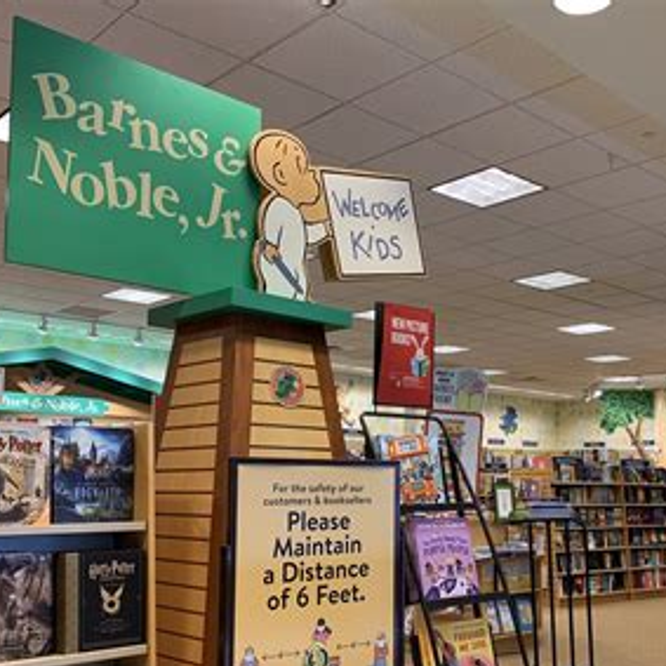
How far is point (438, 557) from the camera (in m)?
2.980
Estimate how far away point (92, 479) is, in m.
2.473
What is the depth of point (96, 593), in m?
2.395
